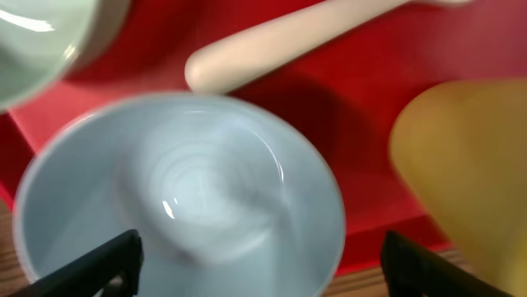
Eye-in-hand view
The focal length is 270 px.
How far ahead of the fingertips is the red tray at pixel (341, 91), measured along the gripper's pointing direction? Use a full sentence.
The along-axis distance from the fingertips to the red tray at pixel (341, 91) works out to 6.2 centimeters.
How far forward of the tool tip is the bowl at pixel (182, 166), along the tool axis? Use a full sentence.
The remaining forward travel before the fingers are even with the bowl at pixel (182, 166) is 4.6 centimeters.
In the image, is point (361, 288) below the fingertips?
Yes.
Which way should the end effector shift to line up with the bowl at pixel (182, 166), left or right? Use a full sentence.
From the hand's current position, the bowl at pixel (182, 166) is to the left.
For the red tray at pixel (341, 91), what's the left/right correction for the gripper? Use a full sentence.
Lining my fingers up with the red tray at pixel (341, 91) takes a sideways move of 3.9 centimeters right.
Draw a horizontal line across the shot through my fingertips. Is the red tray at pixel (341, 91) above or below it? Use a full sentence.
In the shot, the red tray at pixel (341, 91) is above the fingertips.
